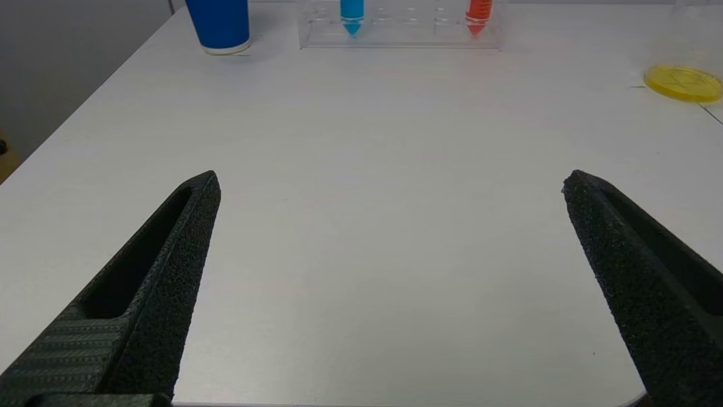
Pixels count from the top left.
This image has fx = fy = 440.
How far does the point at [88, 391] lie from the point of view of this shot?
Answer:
0.062m
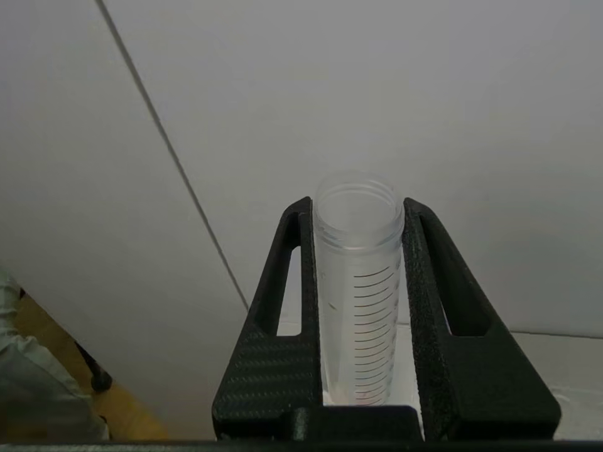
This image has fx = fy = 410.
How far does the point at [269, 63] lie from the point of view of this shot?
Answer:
0.306m
